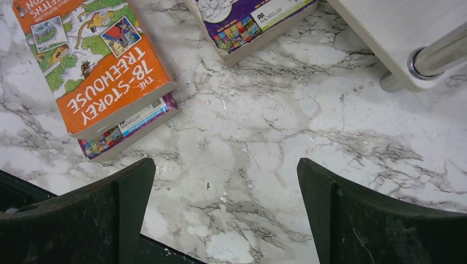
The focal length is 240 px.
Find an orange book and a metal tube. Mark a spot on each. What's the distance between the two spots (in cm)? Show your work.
Orange book: pixel (107, 76), depth ≈ 27.7 cm
Metal tube: pixel (443, 55), depth ≈ 17.8 cm
Gap across the image ≈ 30.7 cm
Depth gap = 27.7 − 17.8 = 9.9 cm
Total distance = √(gap across the image² + depth gap²) = √(30.7² + 9.9²) = 32.3 cm
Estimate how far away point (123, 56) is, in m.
0.278
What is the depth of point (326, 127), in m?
0.283
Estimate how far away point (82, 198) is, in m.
0.083
